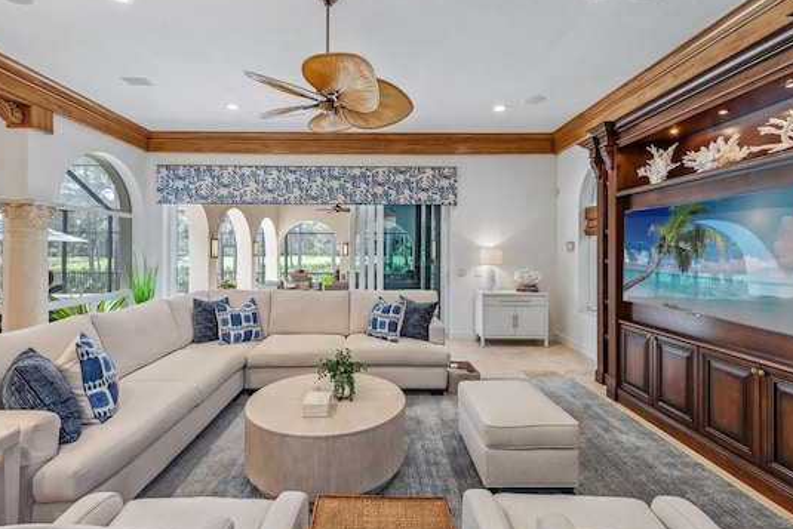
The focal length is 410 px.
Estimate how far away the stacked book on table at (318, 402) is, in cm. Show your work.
Opposite edges: (302, 404), (331, 404)
Physical span ≈ 16.7 cm
Span in the image = 331 − 302 = 29 px
Distance = focal length × physical span / span in the image = 410 × 16.7 / 29 = 236.1 cm
